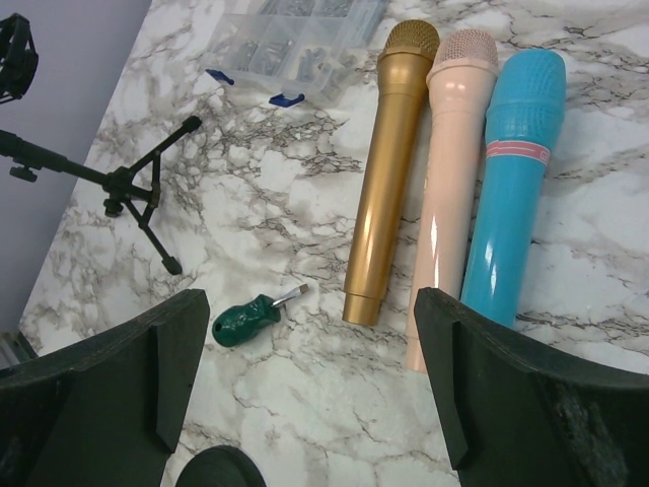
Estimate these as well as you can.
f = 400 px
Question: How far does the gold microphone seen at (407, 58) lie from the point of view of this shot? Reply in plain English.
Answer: The camera is separated from the gold microphone seen at (407, 58) by 29.2 cm.

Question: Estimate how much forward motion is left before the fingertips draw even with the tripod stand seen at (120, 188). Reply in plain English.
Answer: For the fingertips to be even with the tripod stand seen at (120, 188), the arm must advance 26.4 cm.

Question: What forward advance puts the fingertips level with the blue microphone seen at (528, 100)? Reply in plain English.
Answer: To be level with the blue microphone seen at (528, 100), the gripper must still advance 13.4 cm.

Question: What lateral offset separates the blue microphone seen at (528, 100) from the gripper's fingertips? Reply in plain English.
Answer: Taken left-right from the claw, the blue microphone seen at (528, 100) is located 12.7 cm right.

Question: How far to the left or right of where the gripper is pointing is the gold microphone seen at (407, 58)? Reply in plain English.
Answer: Lining my fingers up with the gold microphone seen at (407, 58) takes a sideways move of 6.7 cm right.

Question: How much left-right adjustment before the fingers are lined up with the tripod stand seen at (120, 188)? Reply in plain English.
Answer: With respect to the gripper tips, the lateral displacement of the tripod stand seen at (120, 188) is 23.0 cm left.

